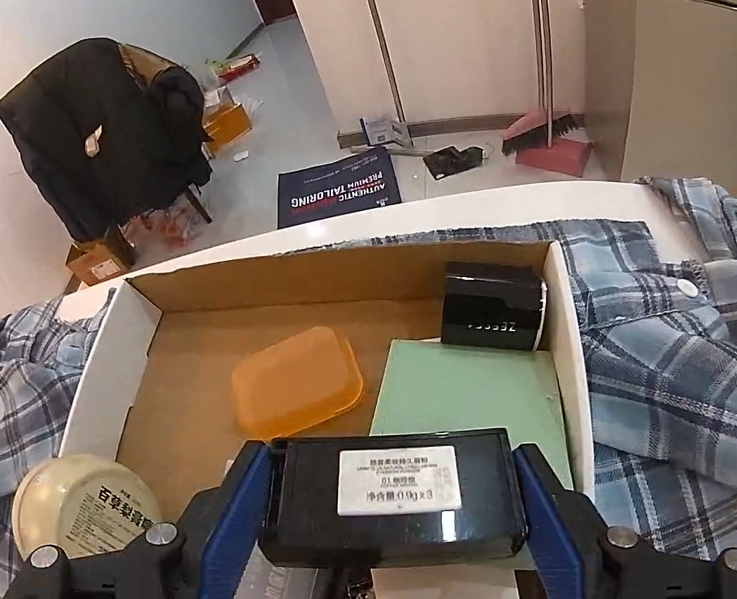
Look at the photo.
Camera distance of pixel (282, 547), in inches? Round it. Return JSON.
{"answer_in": 4}
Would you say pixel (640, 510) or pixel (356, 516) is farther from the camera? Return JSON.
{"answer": "pixel (640, 510)"}
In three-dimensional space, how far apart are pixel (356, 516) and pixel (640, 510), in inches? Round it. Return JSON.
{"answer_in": 5}
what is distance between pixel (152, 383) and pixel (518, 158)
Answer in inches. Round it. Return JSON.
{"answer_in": 54}
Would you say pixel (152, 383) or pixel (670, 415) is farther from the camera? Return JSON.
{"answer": "pixel (152, 383)"}
